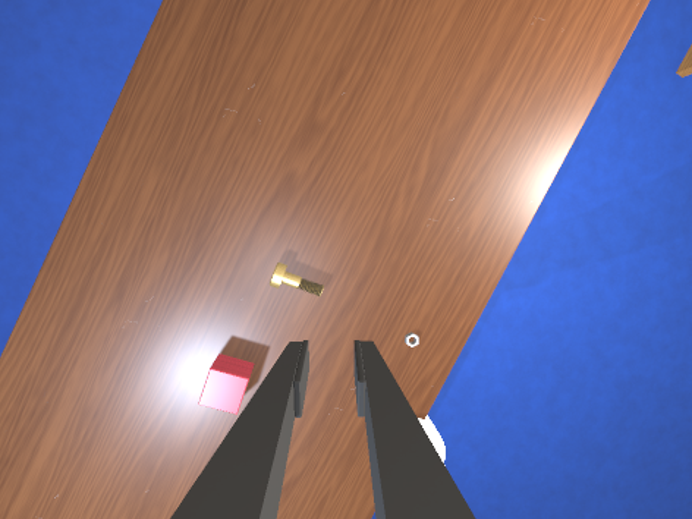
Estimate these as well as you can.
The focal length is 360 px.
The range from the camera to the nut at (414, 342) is 18.7in.
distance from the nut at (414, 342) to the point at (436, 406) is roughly 43.9in
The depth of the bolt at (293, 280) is 16.9in.
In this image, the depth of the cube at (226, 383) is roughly 16.1in.
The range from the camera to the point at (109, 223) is 16.5in.
